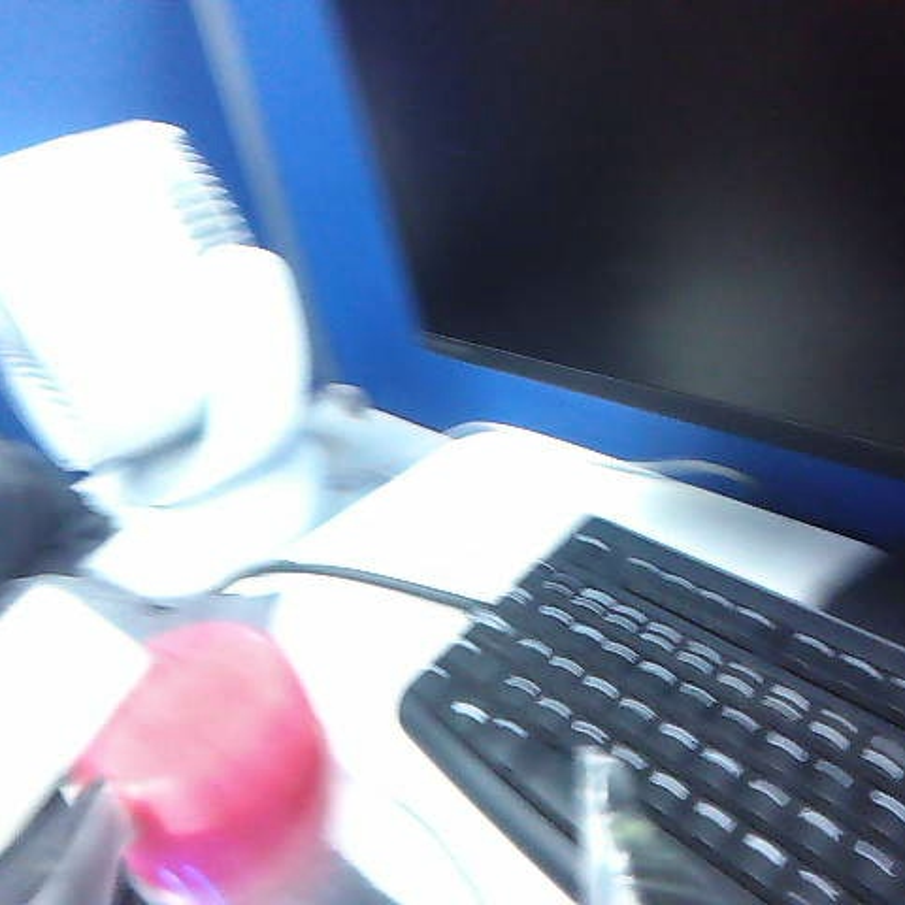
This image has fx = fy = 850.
From the keyboard at (838, 768), which vertical direction in the image leads to the monitor? Say up or down.
up
The white fan right or left of gripper?
left
I need the monitor at the white fan. Do I move it left or right in the picture?
left
Hey, can you tell me whether the gripper is to the left of the keyboard at (838, 768)? True or false?
True.
Measured from the camera, is the monitor closer or farther than the white fan?
closer
For the white fan to reach the keyboard at (838, 768), which depth direction relative to the camera is needed: farther or closer?
closer
